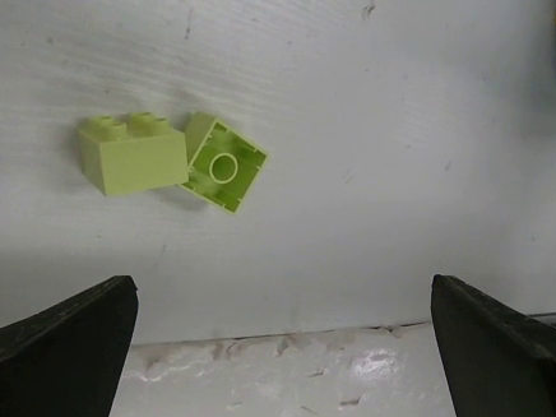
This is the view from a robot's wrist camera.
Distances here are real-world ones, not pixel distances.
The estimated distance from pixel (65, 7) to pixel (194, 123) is 6 centimeters.
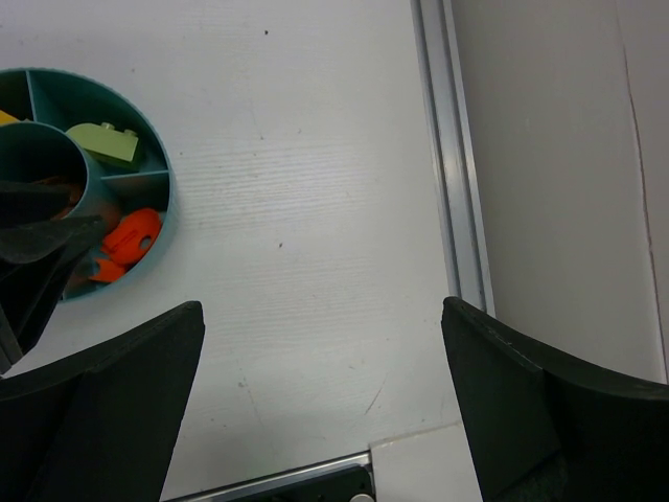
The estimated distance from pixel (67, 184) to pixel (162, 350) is 25 centimeters.
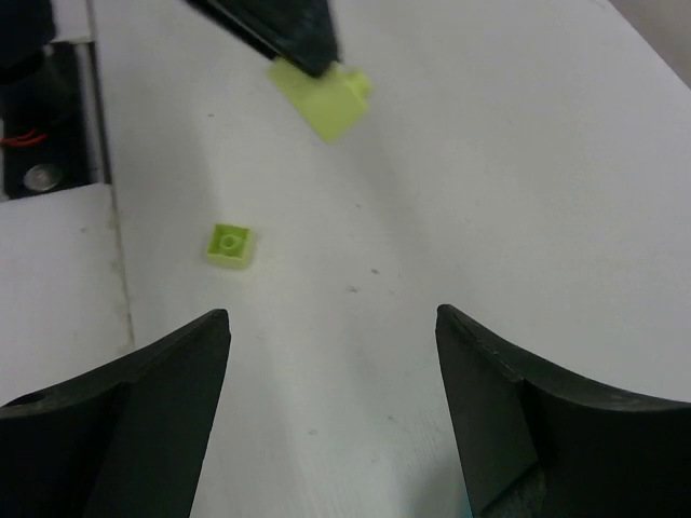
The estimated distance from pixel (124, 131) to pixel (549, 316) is 45 centimeters.
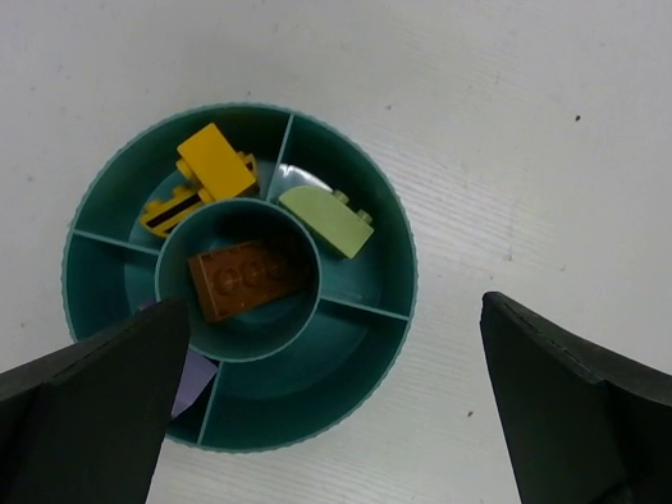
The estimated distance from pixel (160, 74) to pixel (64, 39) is 6 centimeters.
